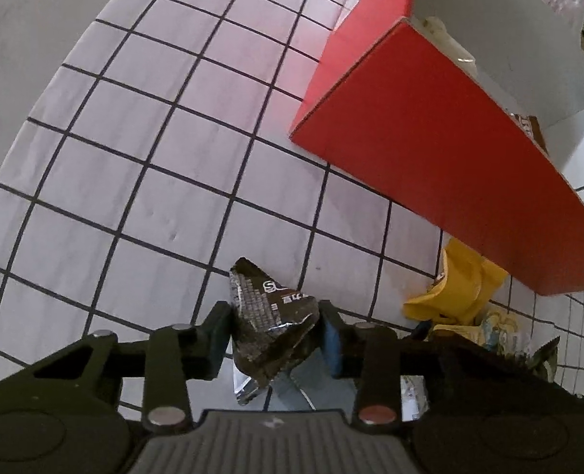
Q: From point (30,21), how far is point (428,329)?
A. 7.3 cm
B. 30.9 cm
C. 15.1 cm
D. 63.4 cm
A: B
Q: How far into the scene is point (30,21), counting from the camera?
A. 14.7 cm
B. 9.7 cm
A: A
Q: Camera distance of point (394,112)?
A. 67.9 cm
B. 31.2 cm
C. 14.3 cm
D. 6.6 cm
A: C
